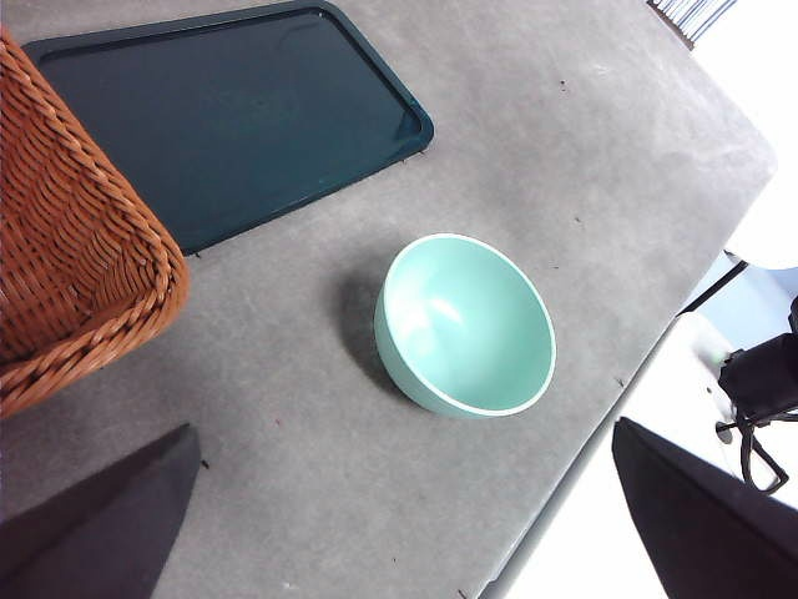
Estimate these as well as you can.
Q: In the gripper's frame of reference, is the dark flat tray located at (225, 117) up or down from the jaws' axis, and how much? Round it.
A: up 2 inches
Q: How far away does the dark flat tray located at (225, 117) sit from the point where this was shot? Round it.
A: 15 inches
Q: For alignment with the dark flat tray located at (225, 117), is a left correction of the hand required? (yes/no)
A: yes
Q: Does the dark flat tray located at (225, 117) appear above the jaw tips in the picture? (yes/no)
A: yes
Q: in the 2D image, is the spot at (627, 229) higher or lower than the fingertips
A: higher
